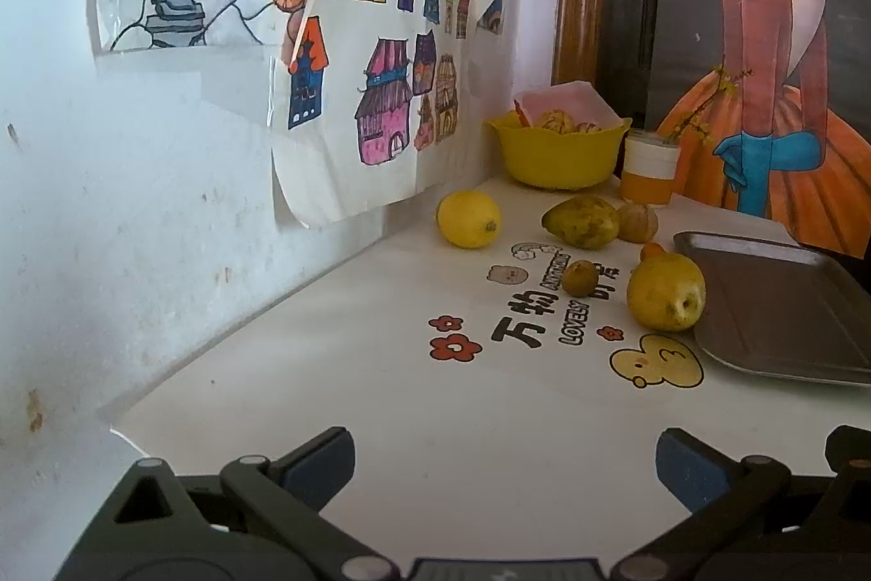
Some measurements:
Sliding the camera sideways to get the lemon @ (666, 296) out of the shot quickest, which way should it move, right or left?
left

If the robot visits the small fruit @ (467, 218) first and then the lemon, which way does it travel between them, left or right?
right

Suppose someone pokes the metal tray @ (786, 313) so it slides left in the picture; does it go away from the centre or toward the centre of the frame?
toward the centre

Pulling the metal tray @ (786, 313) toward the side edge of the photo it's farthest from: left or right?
left

